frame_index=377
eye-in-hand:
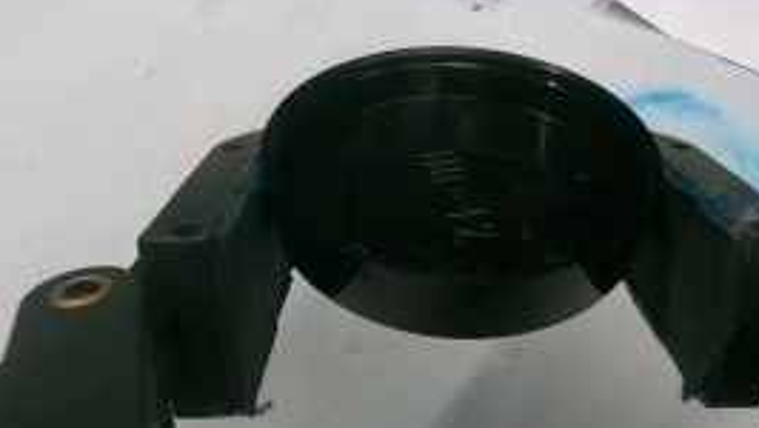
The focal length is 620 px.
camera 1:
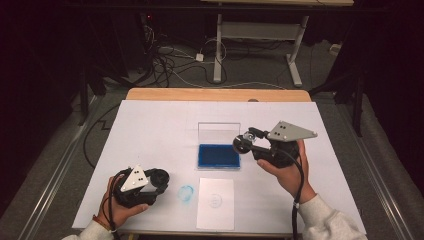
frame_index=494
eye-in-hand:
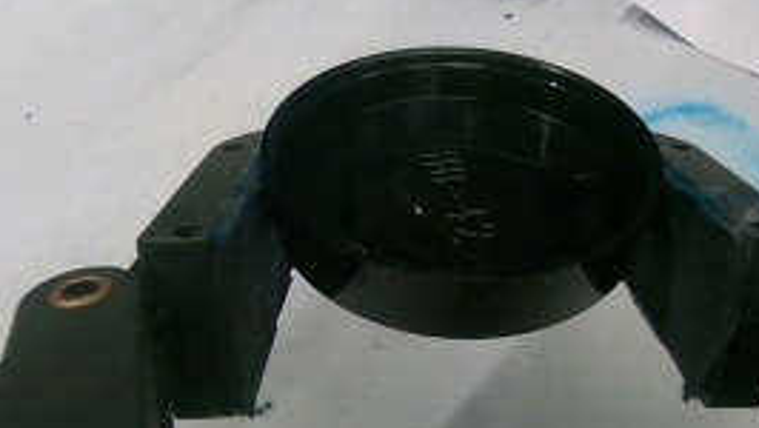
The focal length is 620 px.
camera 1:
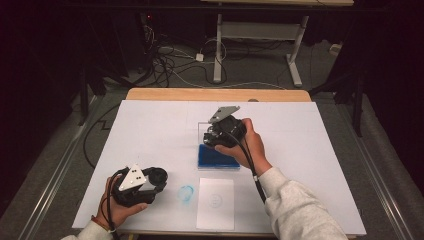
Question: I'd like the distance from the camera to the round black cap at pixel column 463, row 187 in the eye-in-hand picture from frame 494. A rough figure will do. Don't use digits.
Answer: One hundred fourteen millimetres

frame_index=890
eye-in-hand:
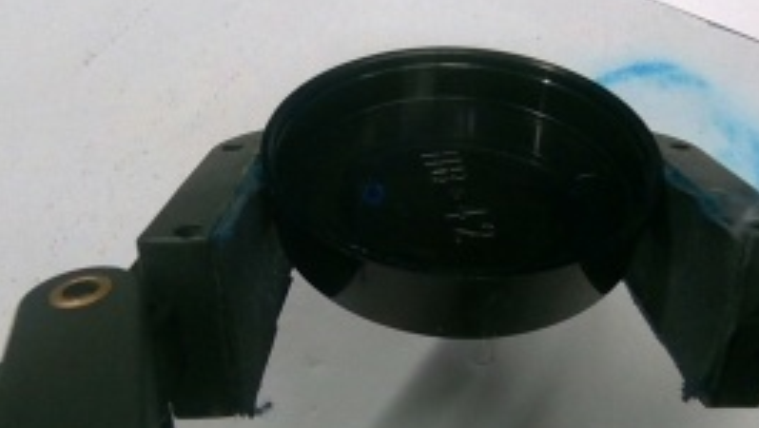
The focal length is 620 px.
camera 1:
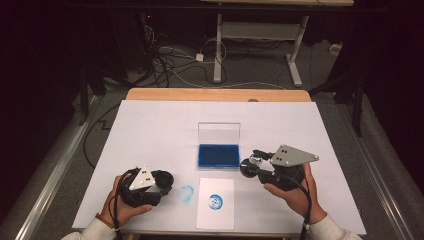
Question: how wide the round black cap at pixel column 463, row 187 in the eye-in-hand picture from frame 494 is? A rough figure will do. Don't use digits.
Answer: Fifty-eight millimetres

